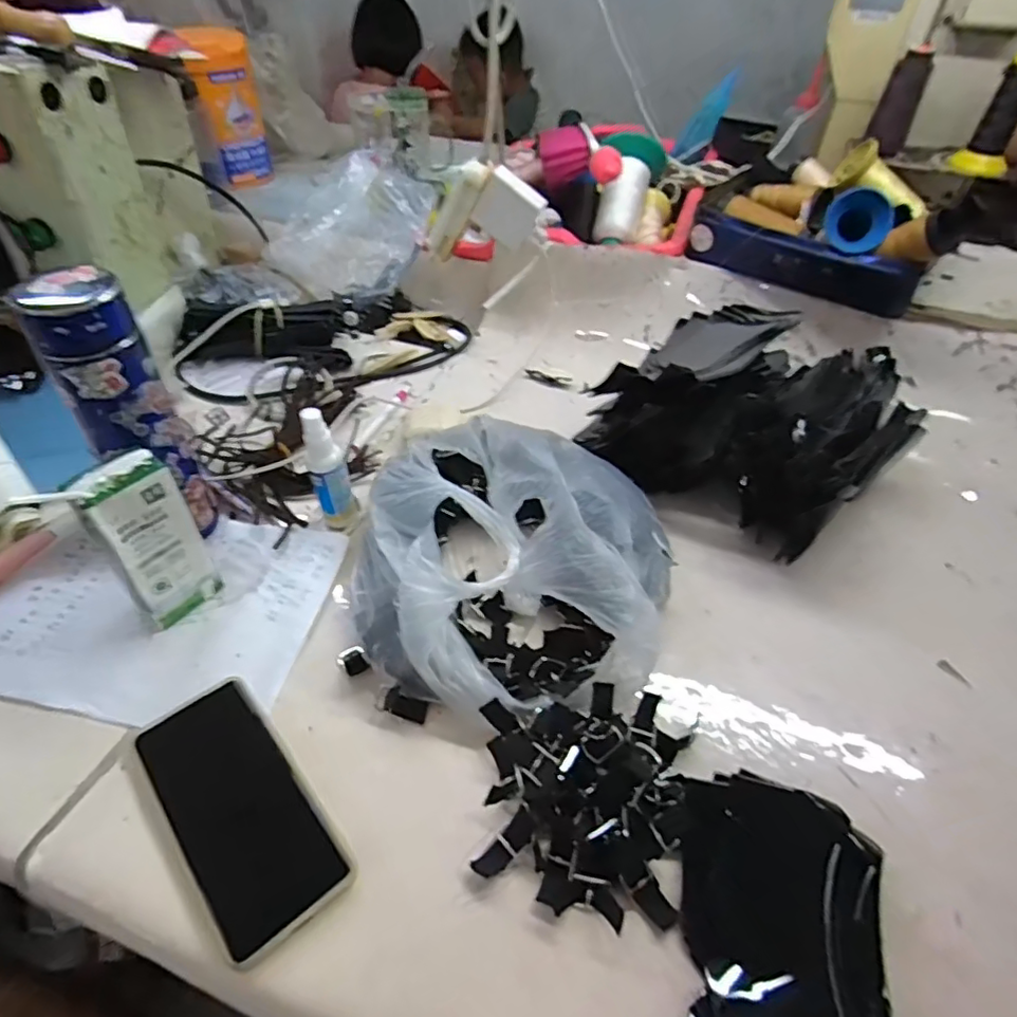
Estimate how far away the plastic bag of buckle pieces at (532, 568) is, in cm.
47.7
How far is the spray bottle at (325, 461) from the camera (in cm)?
51.5
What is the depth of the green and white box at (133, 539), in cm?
44.3
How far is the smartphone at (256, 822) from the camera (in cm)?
38.2
